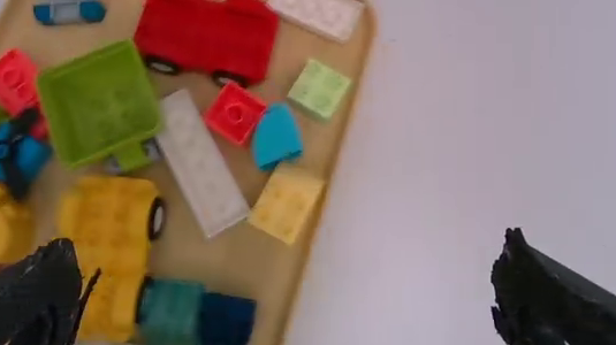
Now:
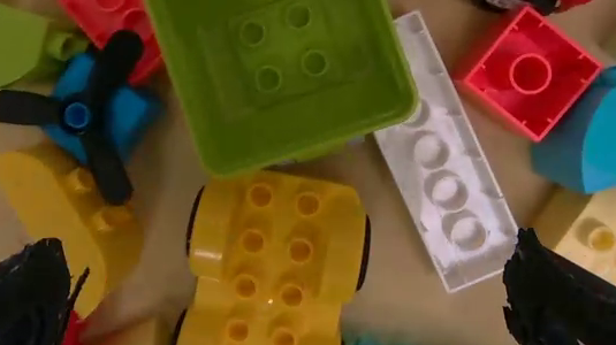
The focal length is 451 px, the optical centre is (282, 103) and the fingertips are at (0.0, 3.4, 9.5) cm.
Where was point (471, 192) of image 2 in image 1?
[217, 180]
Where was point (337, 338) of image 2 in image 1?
[142, 269]
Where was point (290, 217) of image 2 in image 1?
[114, 200]
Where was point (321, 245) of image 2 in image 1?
[130, 212]
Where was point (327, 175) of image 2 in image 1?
[137, 176]
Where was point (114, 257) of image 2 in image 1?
[17, 232]
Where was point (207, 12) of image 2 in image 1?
[71, 94]
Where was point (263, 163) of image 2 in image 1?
[88, 157]
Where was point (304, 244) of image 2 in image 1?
[121, 213]
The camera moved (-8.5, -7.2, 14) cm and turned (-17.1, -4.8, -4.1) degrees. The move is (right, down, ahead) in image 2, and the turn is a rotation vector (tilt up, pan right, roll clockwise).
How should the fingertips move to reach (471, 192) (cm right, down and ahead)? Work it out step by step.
Match in image 1: (217, 180)
Lens distortion: small
Corrected for the turn = (217, 180) rotated by (17.1, 4.8, 4.1) degrees = (255, 41)
Disparity in x = 255 - 471 = -216 px
Pixels from centre = 255 - 282 = -27 px
Depth = (focal length · move right - pixels from centre · move ahead) / disparity = (451 · (-8.5) - (-27) · 14) / (-216) = (-3833.5 - (-378)) / (-216) = -3455.5 / (-216) = 16.0 cm
Right of the camera = (x - centre x) · depth / focal length = (471 - 282) · 16.0 / 451 = 6.7 cm
Down from the camera = (y - centre y) · depth / focal length = (192 - 103) · 16.0 / 451 = 3.2 cm
Offset = (right, down, depth) - fingertips = (6.7, 3.2, 16.0) - (0.0, 3.4, 9.5) = (6.7, -0.2, 6.5) cm
Would the fingertips close on that exact spot? no
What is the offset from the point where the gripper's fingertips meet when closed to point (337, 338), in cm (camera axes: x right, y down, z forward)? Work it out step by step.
Match in image 1: (142, 269)
Lens distortion: small
Corrected for the turn = (142, 269) rotated by (17.1, 4.8, 4.1) degrees = (183, 117)
Disparity in y = 117 - 338 = -221 px
Pixels from centre = 117 - 103 = 14 px
Depth = (focal length · move down - pixels from centre · move ahead) / disparity = (451 · (-7.2) - 14 · 14) / (-221) = (-3247.2 - 196) / (-221) = -3443.2 / (-221) = 15.6 cm
Right of the camera = (x - centre x) · depth / focal length = (337 - 282) · 15.6 / 451 = 1.9 cm
Down from the camera = (y - centre y) · depth / focal length = (338 - 103) · 15.6 / 451 = 8.1 cm
Offset = (right, down, depth) - fingertips = (1.9, 8.1, 15.6) - (0.0, 3.4, 9.5) = (1.9, 4.7, 6.1) cm
Would the fingertips close on that exact spot? no
